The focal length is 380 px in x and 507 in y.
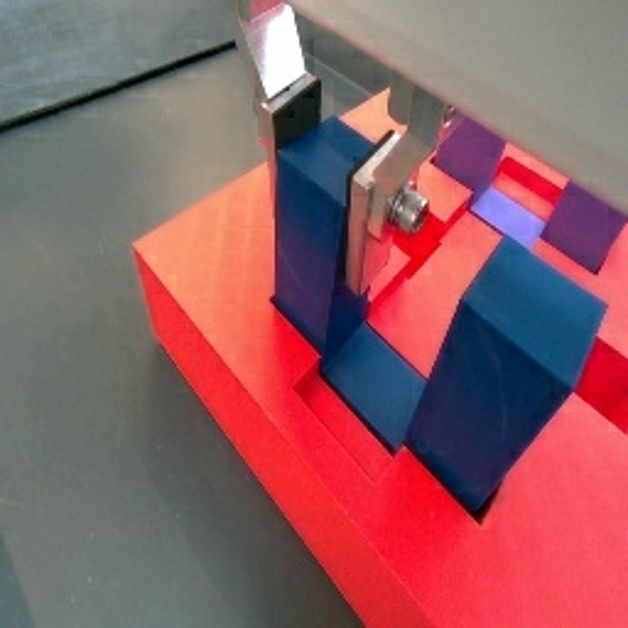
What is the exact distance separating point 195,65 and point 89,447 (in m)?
0.322

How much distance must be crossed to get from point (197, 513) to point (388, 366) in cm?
10.0

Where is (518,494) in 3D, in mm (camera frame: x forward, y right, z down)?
(133, 74, 48)

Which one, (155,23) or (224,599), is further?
(155,23)

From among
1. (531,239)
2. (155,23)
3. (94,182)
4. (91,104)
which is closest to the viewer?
(531,239)

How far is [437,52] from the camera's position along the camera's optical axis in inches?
2.78

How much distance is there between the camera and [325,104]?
37.8cm

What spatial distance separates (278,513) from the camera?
0.578 feet

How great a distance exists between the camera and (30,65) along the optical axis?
0.316 metres

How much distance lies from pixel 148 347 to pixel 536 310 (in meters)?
0.190

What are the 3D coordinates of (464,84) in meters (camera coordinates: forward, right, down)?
(0.070, 0.029, -0.032)

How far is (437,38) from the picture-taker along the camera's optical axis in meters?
0.070

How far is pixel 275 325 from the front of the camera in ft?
0.534

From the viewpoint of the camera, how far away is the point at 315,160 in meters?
0.132

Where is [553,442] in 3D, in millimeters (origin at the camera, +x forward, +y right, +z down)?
(145, 94, 37)

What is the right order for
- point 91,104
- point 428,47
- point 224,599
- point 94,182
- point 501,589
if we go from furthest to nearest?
point 91,104 > point 94,182 > point 224,599 > point 501,589 > point 428,47

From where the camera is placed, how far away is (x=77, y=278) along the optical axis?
237mm

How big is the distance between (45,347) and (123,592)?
11.4cm

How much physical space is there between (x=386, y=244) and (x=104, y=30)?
0.350m

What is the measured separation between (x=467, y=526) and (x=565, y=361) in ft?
0.180

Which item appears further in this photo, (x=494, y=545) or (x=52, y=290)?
(x=52, y=290)

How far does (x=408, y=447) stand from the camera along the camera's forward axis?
0.139 m
